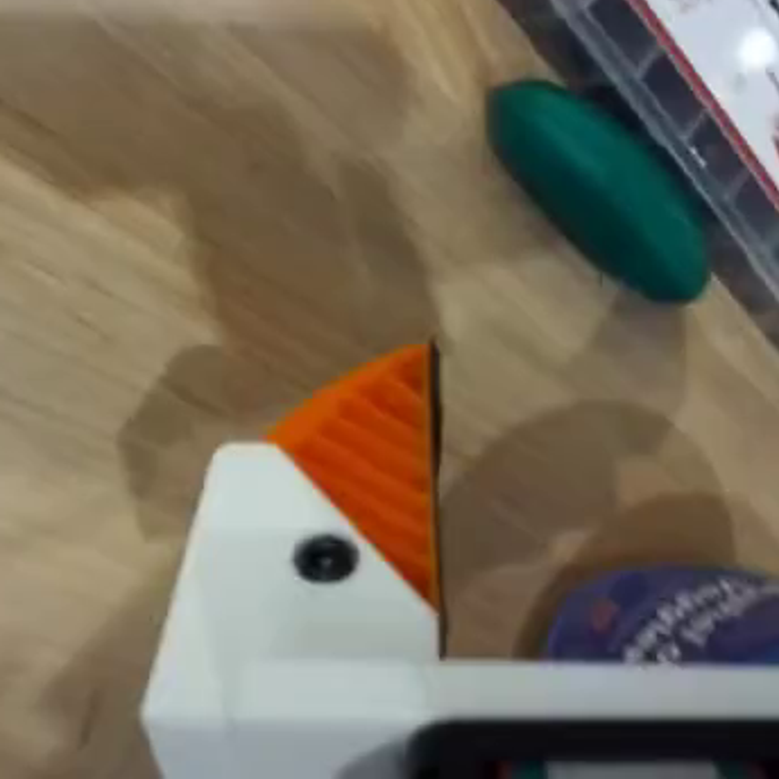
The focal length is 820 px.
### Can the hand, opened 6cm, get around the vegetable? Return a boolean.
true

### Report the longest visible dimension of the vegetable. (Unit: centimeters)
9.1cm or so.

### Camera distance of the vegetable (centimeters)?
24.0cm.

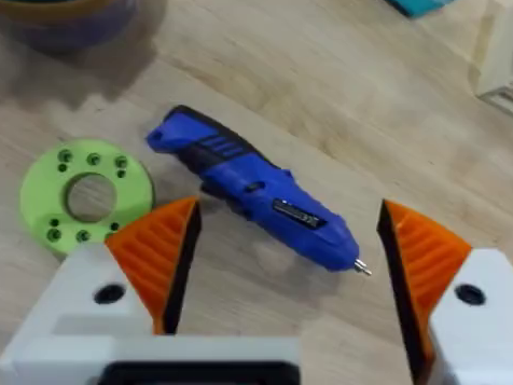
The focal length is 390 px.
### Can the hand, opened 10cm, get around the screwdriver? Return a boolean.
true

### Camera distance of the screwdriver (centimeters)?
31.2cm.

